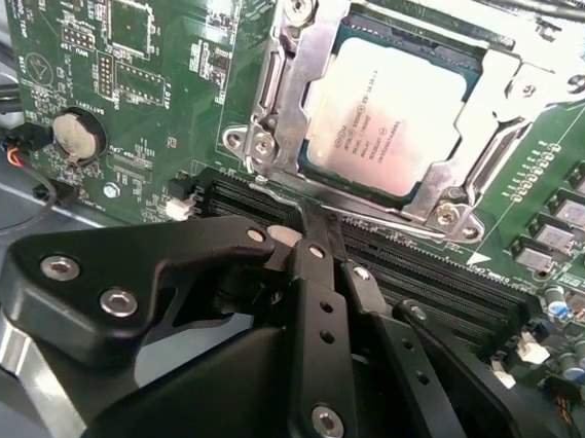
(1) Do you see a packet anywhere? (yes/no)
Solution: no
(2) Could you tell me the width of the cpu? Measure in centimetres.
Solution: Around 4.5 centimetres, I'd say.
